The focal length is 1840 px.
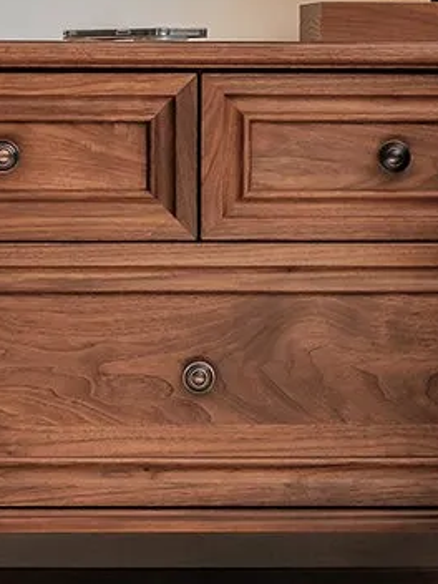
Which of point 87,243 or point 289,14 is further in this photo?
point 289,14

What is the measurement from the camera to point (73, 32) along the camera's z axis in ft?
6.46

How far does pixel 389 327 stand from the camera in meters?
1.92

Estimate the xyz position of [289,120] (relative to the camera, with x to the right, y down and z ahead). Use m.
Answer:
(0.07, -0.18, 1.90)

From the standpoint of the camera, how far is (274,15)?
232 centimetres

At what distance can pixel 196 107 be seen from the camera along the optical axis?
6.22 ft

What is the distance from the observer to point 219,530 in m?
1.91

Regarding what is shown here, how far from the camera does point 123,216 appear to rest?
190 centimetres

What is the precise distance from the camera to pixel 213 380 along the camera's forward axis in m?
1.91

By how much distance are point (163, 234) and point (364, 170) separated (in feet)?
0.72

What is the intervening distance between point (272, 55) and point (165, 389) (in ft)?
1.18

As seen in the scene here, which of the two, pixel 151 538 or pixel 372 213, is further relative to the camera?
pixel 151 538

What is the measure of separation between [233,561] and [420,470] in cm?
48

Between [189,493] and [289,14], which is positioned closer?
[189,493]

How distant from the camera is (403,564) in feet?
7.72

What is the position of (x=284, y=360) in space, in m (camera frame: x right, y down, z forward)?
(0.07, 0.07, 1.92)

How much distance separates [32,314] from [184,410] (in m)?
0.19

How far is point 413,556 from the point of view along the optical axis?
2.36 metres

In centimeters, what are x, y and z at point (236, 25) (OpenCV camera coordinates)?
(2, -33, 232)

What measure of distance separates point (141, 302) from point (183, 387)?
98mm

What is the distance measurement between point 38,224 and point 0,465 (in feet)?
0.83
